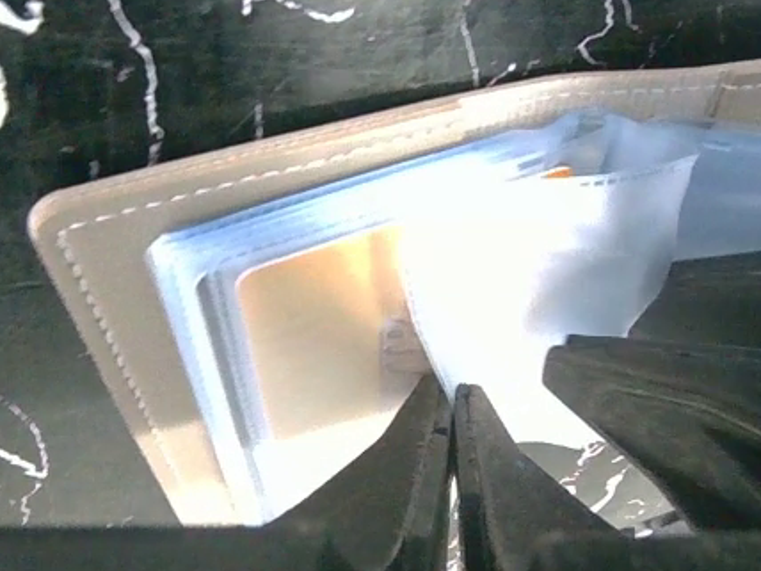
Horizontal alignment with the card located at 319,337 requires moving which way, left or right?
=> left
